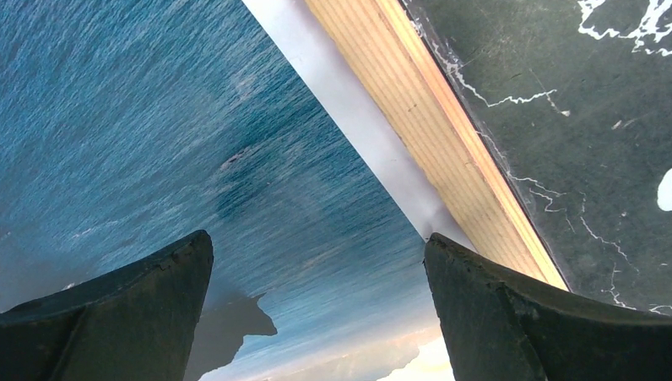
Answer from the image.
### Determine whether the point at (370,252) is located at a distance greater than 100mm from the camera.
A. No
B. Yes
B. Yes

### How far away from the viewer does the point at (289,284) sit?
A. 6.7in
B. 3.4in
A. 6.7in

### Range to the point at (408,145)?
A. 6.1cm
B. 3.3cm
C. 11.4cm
C. 11.4cm

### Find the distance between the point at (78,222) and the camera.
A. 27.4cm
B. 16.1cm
B. 16.1cm

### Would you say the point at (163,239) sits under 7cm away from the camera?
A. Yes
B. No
B. No

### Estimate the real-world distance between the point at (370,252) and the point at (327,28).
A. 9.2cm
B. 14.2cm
A. 9.2cm

